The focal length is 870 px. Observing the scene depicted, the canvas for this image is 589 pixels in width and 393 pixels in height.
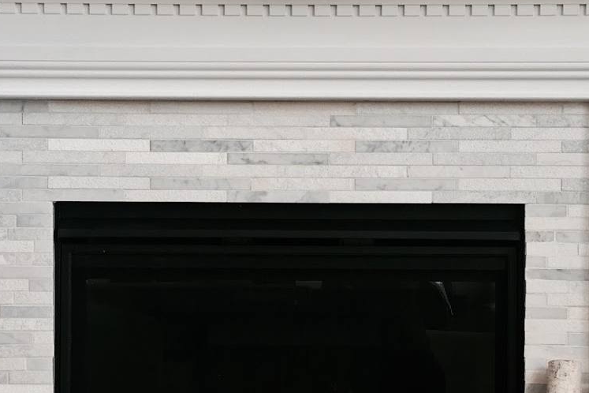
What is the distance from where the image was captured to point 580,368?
1661mm

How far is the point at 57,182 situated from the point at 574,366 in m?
1.04

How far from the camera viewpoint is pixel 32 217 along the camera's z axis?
1.70m

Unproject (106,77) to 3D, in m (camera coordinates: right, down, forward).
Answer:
(-0.36, -0.22, 1.69)

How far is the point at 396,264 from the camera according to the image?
1.70 metres

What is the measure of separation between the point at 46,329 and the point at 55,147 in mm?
355

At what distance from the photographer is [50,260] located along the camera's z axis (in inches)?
66.7

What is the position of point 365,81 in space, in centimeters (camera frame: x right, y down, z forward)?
(13, -22, 169)

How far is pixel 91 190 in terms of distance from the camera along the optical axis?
171 cm

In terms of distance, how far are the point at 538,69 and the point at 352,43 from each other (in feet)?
1.16

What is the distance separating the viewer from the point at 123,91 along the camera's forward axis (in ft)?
5.54

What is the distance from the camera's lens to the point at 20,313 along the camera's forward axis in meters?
1.69

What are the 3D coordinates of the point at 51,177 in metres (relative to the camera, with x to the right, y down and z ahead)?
(-0.47, -0.03, 1.71)

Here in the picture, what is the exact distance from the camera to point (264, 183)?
170 cm

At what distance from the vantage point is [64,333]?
1701 mm

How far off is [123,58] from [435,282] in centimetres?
74

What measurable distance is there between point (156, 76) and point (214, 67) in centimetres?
11

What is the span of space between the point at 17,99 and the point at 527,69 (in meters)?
0.97
